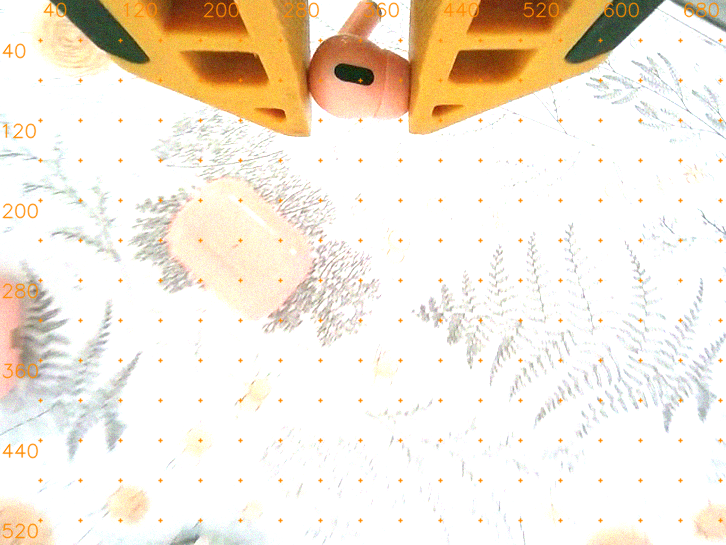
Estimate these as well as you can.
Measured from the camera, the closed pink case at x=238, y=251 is 19.1 cm away.
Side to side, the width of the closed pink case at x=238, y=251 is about 5.8 cm.
